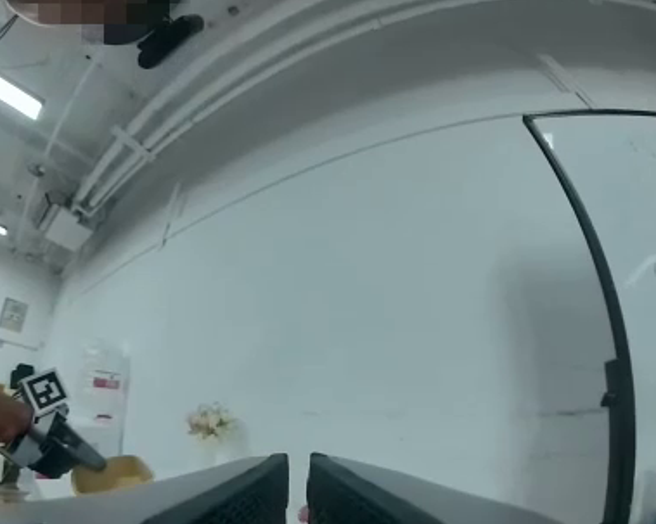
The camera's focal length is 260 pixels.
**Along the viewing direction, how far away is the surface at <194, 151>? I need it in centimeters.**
238 cm

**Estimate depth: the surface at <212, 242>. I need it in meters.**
1.42 m

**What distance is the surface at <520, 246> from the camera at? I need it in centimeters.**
72 cm

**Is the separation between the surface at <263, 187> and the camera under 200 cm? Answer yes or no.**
yes

